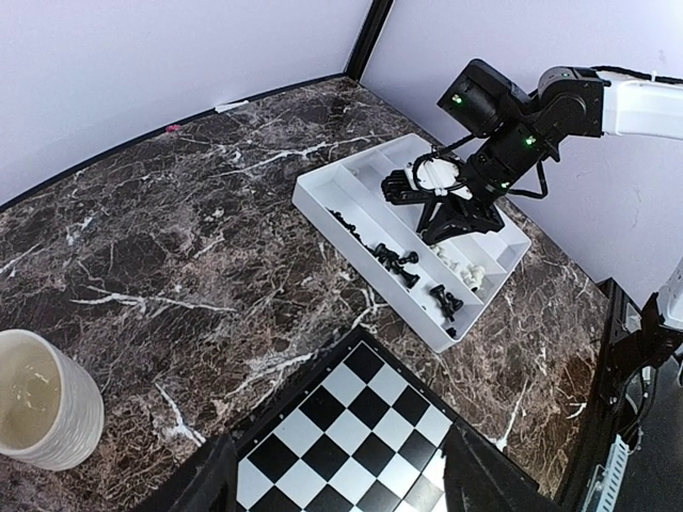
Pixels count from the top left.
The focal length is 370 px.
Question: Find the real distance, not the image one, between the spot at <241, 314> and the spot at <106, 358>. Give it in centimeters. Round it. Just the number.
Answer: 14

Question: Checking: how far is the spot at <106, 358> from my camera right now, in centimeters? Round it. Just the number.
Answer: 28

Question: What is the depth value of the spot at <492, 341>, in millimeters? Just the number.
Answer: 424

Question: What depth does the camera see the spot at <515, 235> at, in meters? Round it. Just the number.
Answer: 0.51

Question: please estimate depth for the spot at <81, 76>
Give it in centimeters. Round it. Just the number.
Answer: 33

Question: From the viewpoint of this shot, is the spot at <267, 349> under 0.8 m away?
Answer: yes

